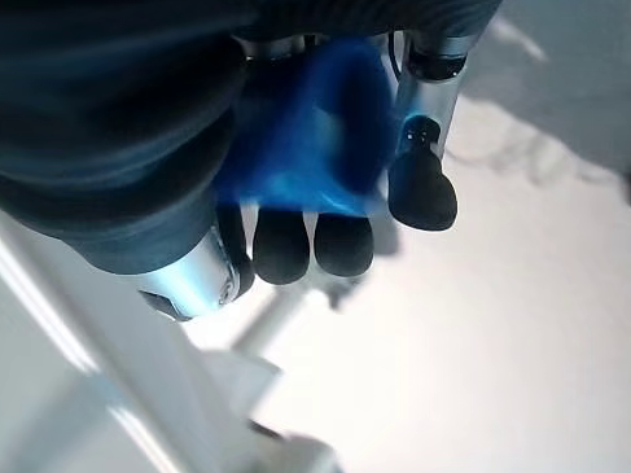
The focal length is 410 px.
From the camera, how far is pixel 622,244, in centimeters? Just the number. 57.8
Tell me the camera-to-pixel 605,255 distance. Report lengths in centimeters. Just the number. 59.3
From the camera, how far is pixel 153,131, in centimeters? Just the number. 5.3
